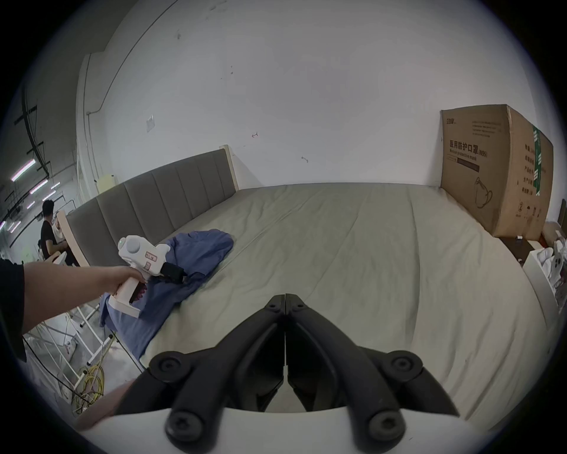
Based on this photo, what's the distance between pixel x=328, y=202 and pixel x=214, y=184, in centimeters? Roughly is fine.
It comes to 78 centimeters.
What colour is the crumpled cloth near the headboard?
Dark blue.
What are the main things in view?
A bed with a padded headboard, a cardboard box, a crumpled cloth, a white handheld device, people and a black gripper.
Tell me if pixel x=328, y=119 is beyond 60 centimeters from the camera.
Yes.
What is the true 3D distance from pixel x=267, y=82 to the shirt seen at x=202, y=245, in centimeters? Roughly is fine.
I get 108 centimeters.
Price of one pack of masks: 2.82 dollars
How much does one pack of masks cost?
2.82 dollars.
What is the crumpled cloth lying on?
The bed.
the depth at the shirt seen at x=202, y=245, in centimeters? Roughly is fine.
Its depth is about 52 centimeters.
